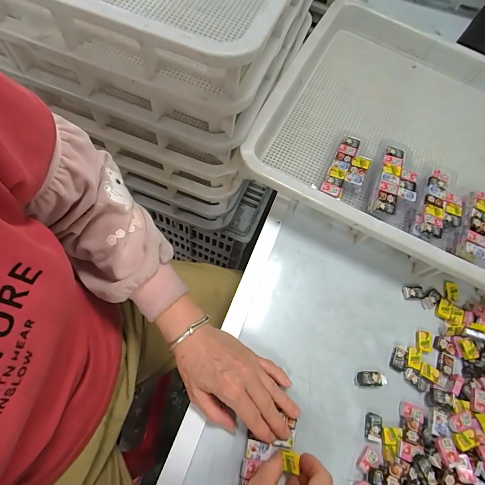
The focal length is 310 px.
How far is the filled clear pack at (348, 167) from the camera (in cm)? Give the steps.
Edges: (359, 139), (333, 197)
Actual size ≈ 9.7 cm
Size in pixels = √((359 − 333)² + (197 − 139)²) = 64 px
Depth = focal length × actual size / size in pixels = 310 × 9.7 / 64 = 47.0 cm
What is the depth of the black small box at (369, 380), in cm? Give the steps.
Edges: (354, 379), (386, 379)
Actual size ≈ 3.9 cm
Size in pixels = 386 − 354 = 32 px
Depth = focal length × actual size / size in pixels = 310 × 3.9 / 32 = 37.8 cm
